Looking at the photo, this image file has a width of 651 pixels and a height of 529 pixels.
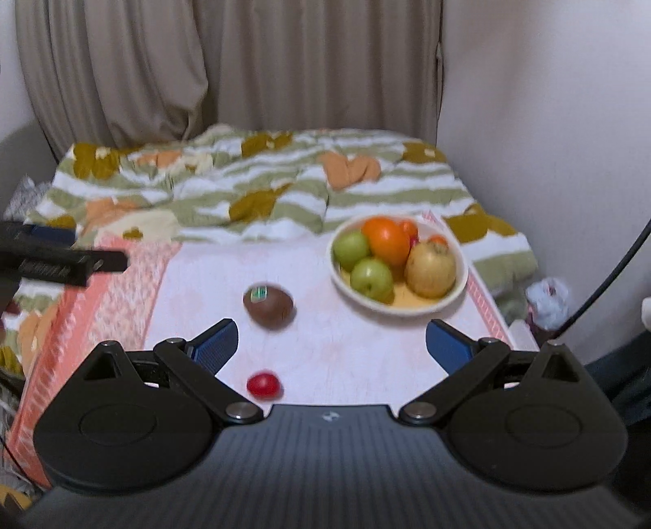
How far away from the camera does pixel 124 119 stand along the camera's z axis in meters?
1.102

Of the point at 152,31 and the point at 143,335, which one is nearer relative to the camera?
the point at 143,335

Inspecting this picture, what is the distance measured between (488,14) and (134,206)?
142.1 cm

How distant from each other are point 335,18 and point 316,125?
1.828ft

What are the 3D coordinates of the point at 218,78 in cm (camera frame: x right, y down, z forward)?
(-51.2, -79.5, 117.6)

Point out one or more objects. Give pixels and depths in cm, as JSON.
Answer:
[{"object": "shallow cream ceramic bowl", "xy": [458, 287], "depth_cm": 36.6}, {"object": "green sticker", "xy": [259, 294], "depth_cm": 34.8}, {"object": "table", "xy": [334, 350], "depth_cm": 33.6}, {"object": "green-and-white striped floral duvet", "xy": [261, 191], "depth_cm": 89.7}, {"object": "yellowish pear-like fruit", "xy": [430, 269], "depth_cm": 36.1}, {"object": "small round red fruit", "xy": [263, 385], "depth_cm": 28.1}]

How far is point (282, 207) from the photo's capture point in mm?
782

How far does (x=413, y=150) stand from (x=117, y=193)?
44.48 inches

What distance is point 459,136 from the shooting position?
1.170 m

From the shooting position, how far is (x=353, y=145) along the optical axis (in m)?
1.191

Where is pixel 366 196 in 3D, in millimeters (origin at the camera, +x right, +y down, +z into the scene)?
(114, -167, 927)

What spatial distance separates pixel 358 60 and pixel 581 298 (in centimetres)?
131.0

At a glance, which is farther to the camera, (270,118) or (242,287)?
(270,118)

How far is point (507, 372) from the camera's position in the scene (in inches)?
3.00

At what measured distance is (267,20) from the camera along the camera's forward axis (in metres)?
1.043

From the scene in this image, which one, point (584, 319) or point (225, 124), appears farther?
point (225, 124)

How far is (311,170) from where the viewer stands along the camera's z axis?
0.929 metres

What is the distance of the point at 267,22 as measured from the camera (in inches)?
41.30
